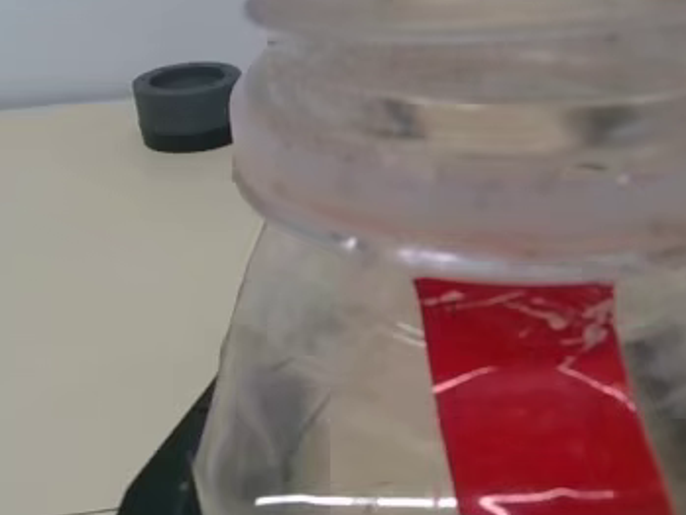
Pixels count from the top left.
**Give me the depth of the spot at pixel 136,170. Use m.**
0.460 meters.

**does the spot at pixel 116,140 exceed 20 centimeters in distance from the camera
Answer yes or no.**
Yes.

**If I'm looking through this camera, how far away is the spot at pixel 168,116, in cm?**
46.1 centimeters.

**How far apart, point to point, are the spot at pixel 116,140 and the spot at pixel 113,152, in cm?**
1.8 centimeters.

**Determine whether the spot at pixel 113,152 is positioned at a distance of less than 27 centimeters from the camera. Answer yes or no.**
No.

